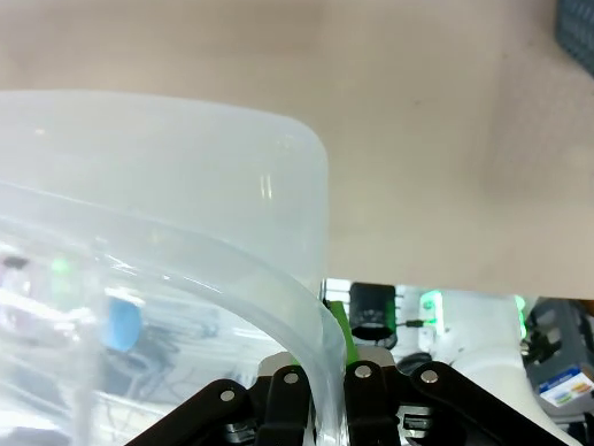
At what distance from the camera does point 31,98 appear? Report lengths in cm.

36.3 cm

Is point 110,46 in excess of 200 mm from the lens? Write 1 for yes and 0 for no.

1

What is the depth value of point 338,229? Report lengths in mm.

423 mm

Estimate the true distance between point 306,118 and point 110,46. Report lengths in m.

0.190 m

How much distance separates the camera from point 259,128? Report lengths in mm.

358 mm

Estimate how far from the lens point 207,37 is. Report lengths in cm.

31.5 cm

